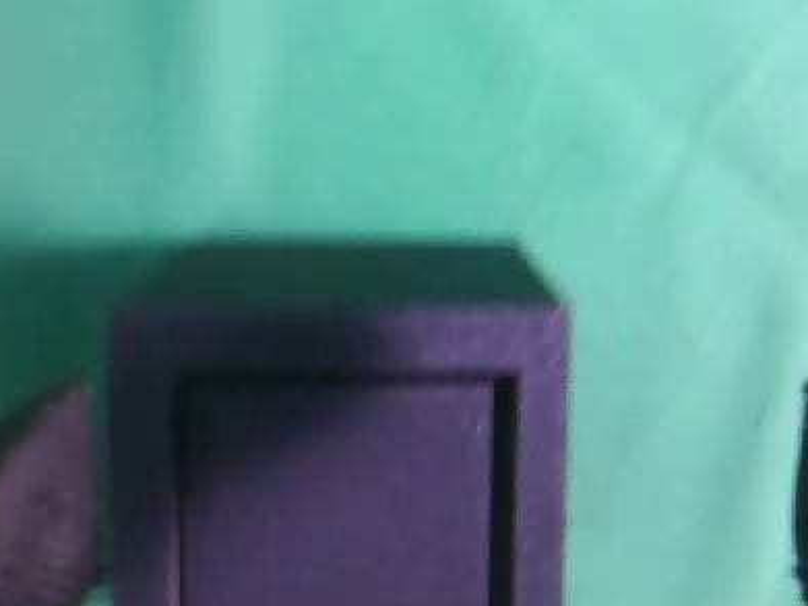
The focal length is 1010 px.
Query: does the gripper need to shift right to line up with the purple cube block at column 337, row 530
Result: No.
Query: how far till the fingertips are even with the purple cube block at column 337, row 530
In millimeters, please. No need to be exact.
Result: About 37 millimetres.
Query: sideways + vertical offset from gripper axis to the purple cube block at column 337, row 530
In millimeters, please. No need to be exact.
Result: 17 millimetres left / 61 millimetres down.
